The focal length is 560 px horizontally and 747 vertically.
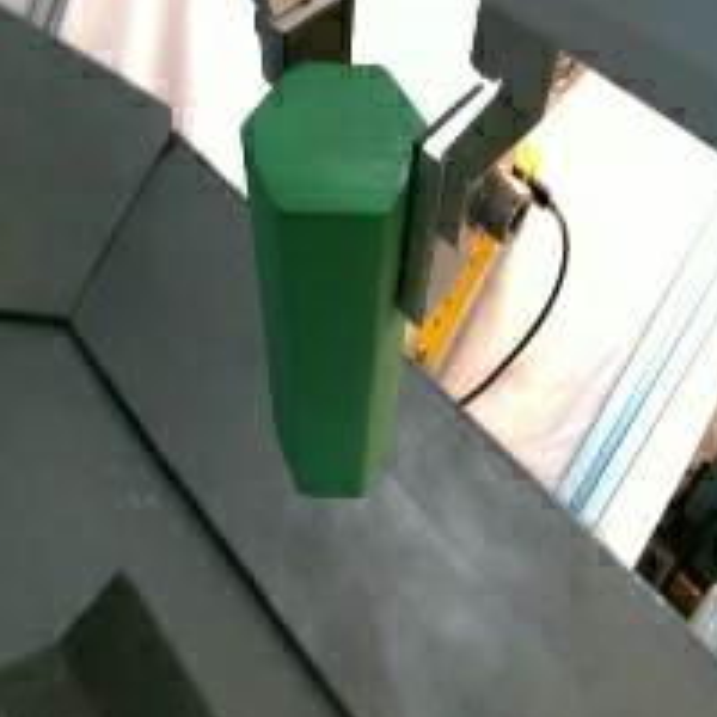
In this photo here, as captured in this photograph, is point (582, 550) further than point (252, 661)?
Yes

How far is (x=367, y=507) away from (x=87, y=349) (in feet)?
0.889

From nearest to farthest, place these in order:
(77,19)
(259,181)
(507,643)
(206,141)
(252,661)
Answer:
(259,181), (252,661), (507,643), (206,141), (77,19)

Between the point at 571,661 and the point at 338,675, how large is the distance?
16.0 centimetres

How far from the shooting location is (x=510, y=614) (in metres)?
0.405

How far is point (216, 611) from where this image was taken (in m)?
0.373

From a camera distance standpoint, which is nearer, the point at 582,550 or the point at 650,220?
the point at 582,550

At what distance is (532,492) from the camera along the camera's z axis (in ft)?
1.481

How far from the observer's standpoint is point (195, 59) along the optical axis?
75.4cm

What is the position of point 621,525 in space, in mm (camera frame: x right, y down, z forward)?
(229, 109, 500)

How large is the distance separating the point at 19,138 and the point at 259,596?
0.356m

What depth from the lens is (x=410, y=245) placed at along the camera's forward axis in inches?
4.82

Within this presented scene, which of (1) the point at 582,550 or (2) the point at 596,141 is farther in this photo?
(2) the point at 596,141

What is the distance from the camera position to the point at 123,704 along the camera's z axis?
0.265m

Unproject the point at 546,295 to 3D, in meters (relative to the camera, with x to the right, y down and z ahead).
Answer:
(0.184, -0.046, 0.559)

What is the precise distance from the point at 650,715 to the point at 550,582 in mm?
84

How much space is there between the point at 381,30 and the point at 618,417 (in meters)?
0.418

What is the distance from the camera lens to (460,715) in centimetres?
37.3

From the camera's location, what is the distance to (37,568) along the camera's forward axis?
308 millimetres

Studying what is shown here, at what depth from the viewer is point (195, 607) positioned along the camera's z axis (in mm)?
363

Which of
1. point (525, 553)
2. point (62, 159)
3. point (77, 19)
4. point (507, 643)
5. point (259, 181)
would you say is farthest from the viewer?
point (77, 19)

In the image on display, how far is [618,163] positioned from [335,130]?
495mm

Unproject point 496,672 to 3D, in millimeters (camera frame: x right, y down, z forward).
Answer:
(93, 159, 386)
